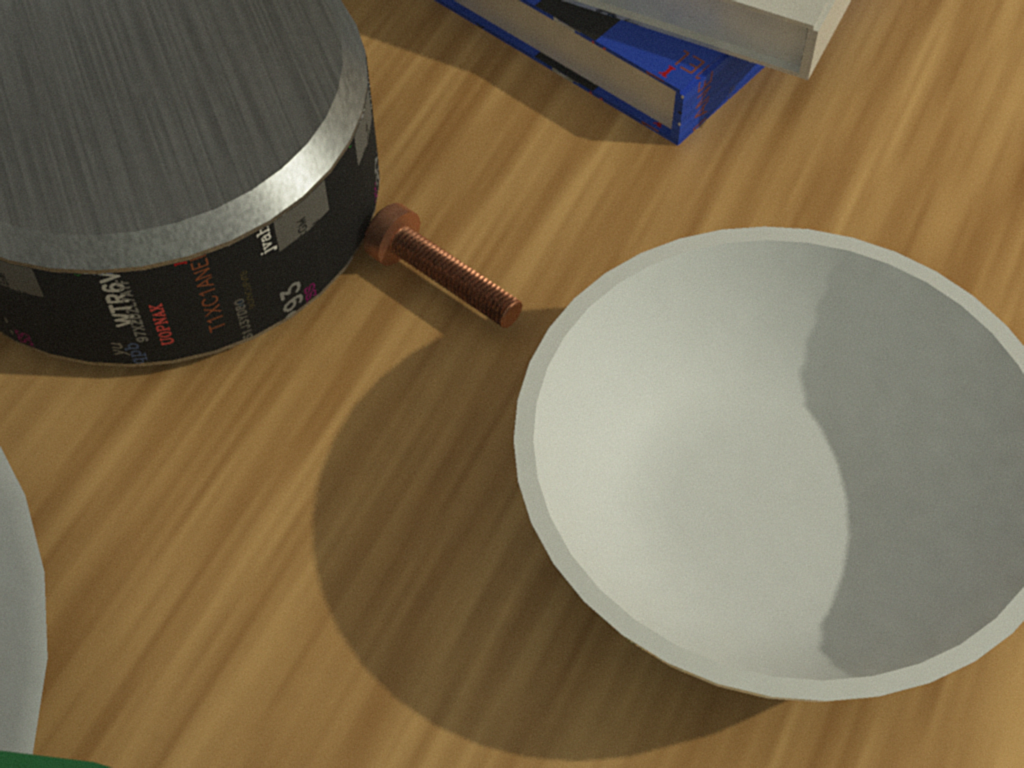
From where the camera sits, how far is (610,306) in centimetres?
24.6

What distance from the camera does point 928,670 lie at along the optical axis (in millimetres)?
206

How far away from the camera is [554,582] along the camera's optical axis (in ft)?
0.80

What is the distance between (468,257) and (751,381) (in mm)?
60

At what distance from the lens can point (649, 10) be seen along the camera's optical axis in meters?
0.29

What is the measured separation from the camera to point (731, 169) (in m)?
0.29

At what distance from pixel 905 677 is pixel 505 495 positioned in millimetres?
76

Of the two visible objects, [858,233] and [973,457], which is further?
[858,233]

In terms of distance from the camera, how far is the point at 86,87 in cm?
25.9

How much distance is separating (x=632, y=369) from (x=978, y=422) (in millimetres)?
57

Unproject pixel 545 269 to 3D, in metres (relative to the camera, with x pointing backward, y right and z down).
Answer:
(-0.280, 0.006, -0.022)

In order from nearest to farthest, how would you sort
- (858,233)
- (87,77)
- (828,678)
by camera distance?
(828,678), (87,77), (858,233)

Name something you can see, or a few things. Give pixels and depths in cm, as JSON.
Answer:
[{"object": "bolt", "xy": [435, 263], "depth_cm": 27.1}]

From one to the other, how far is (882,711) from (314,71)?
14.3 cm

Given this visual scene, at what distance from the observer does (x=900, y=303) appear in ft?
0.82

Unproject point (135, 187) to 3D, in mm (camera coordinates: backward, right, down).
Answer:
(-246, -62, -32)

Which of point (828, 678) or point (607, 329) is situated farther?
point (607, 329)

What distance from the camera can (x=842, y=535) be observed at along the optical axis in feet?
0.80
